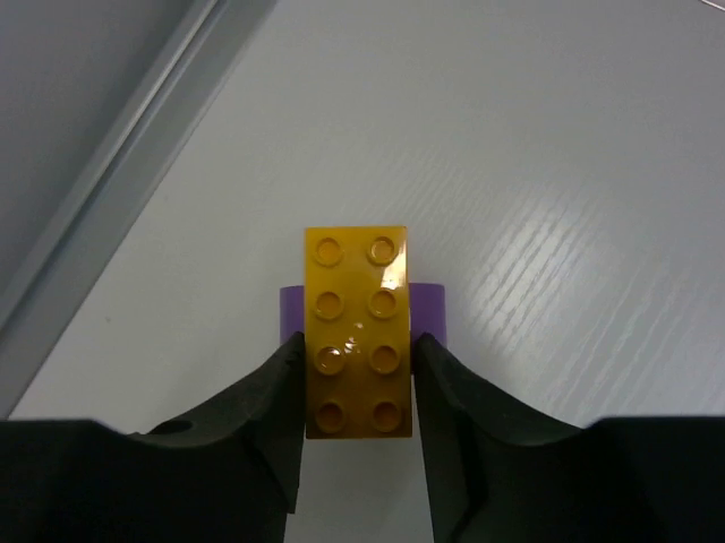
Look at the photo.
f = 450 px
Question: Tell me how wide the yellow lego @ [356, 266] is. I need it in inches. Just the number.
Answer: 1.2

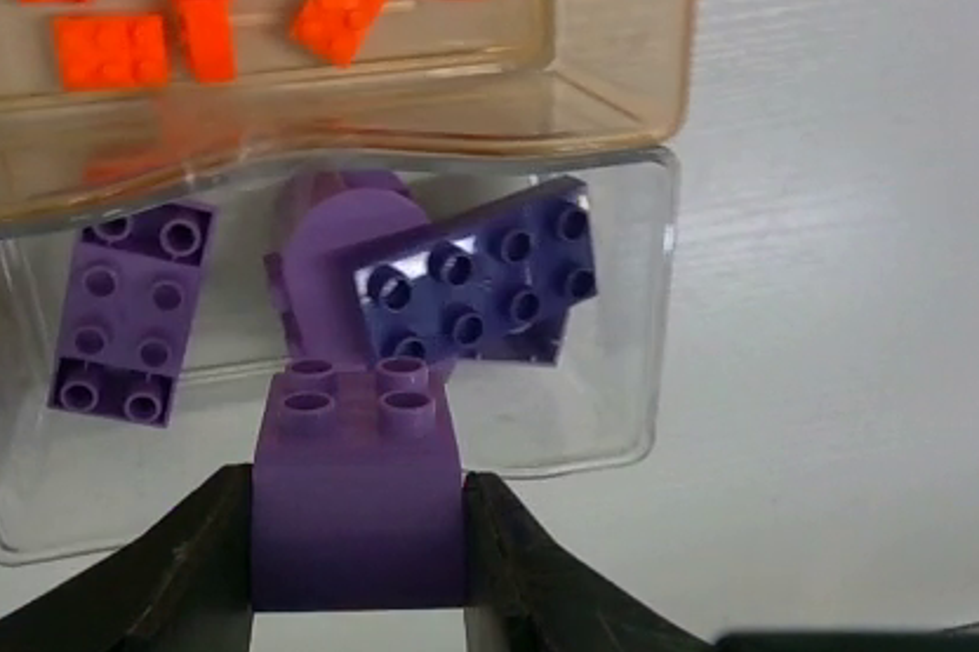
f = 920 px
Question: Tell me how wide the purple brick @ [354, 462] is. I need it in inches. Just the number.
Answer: 1.2

